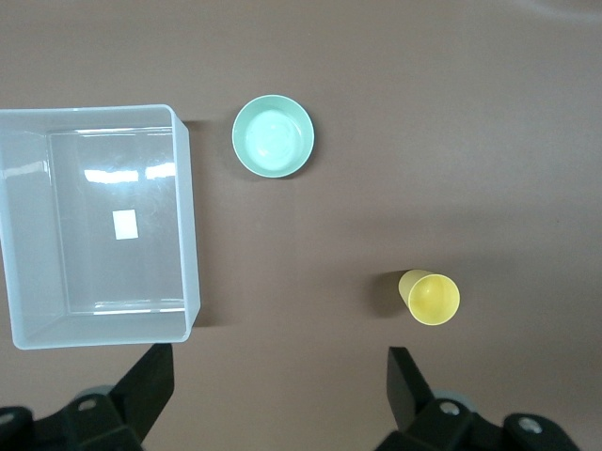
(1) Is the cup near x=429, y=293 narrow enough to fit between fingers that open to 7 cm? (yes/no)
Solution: No
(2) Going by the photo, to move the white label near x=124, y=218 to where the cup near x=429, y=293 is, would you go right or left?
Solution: Right
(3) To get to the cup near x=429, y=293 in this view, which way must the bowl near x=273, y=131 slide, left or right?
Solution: Right
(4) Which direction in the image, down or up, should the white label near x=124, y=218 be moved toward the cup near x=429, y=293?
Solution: Down
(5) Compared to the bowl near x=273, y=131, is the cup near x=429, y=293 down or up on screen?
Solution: Down
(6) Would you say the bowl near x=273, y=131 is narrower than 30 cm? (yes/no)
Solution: Yes
